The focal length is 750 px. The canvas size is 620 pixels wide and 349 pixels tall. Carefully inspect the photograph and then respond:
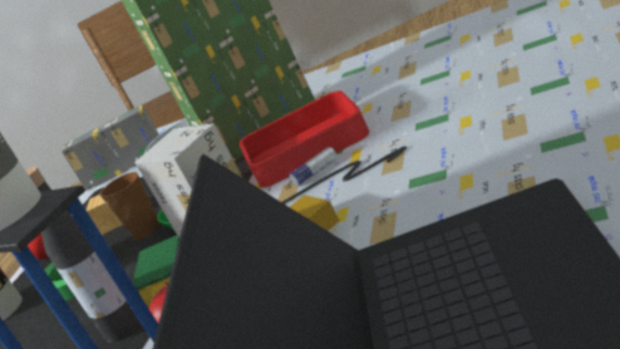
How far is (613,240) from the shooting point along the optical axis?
69.5 cm

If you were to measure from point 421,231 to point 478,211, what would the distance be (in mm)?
61

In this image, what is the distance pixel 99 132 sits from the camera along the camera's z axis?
1.381m

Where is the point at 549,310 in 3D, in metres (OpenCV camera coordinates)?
(0.190, 0.110, 0.632)

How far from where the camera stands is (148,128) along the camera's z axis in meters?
1.397

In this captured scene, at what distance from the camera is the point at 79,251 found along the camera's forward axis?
0.835 metres

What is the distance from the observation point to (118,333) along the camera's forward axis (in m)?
0.880

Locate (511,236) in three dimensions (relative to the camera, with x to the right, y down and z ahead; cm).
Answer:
(18.7, 5.9, 73.7)

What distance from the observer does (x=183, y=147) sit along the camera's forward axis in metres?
0.785

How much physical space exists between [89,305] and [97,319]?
2.2 centimetres

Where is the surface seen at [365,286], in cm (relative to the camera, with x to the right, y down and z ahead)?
(5.5, 11.2, 76.0)

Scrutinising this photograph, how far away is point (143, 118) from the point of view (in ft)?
4.555

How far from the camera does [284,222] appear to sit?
2.495ft

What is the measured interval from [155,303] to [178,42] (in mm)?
492

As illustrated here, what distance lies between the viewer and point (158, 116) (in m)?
2.648
